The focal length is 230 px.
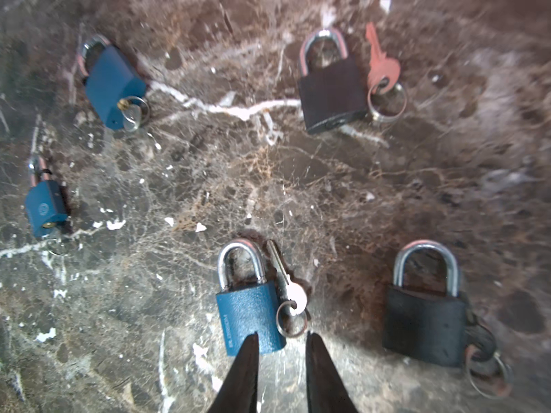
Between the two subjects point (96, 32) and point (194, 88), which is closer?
point (194, 88)

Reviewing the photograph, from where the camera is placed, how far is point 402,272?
108 mm

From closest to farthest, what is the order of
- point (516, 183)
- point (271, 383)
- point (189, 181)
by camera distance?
1. point (516, 183)
2. point (271, 383)
3. point (189, 181)

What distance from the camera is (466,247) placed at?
106 mm

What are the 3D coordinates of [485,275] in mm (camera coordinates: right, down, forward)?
(96, 30, 103)

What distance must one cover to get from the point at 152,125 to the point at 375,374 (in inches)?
8.46

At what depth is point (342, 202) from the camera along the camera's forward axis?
12.8 centimetres

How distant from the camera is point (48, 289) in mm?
223

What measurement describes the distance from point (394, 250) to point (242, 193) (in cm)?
9.3

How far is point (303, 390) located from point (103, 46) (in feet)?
0.95

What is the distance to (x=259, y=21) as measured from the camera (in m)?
0.15

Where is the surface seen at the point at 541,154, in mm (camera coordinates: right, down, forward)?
(115, -21, 99)

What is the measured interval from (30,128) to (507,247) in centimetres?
39.6

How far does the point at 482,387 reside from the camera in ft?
0.33

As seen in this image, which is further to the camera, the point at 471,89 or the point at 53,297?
the point at 53,297

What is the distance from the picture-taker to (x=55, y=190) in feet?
0.70

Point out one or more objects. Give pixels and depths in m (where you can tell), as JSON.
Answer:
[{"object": "reddish key", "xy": [379, 60], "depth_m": 0.122}, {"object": "wire ring", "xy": [292, 323]}, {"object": "blue padlock", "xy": [249, 314], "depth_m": 0.128}]

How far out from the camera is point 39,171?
235 mm
